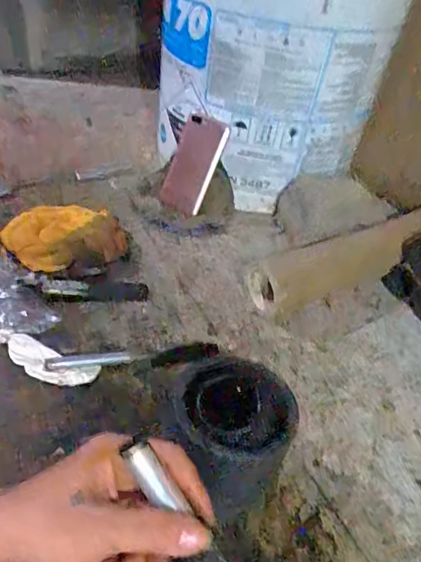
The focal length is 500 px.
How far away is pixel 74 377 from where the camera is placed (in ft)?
1.653

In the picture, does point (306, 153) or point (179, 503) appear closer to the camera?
point (179, 503)

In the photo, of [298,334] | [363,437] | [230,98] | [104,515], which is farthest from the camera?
[230,98]

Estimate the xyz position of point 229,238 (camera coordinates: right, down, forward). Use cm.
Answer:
(2.8, -6.3, 76.0)

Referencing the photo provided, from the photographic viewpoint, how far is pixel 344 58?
2.222ft

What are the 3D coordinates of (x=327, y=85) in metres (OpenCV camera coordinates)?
(0.158, -0.263, 0.701)

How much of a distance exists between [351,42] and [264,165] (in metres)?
0.196

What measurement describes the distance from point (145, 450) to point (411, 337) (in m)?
0.469

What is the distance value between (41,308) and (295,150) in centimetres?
44.1

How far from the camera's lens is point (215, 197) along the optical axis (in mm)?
798

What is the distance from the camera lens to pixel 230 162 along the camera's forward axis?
770mm

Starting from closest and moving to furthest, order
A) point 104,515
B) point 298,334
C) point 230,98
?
point 104,515
point 298,334
point 230,98

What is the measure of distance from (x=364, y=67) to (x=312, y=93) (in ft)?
0.244

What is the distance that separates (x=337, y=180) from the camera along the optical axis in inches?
30.97

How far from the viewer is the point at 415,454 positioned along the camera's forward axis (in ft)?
1.672

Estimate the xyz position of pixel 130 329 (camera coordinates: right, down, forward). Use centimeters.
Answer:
(-9.4, 5.8, 58.1)

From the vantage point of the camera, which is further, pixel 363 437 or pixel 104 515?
pixel 363 437

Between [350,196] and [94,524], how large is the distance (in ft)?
2.097

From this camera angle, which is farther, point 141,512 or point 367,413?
point 367,413

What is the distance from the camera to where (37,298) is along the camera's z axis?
571 mm

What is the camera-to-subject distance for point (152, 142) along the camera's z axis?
3.057ft

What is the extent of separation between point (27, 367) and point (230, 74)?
0.470m

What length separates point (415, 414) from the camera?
54.9 centimetres
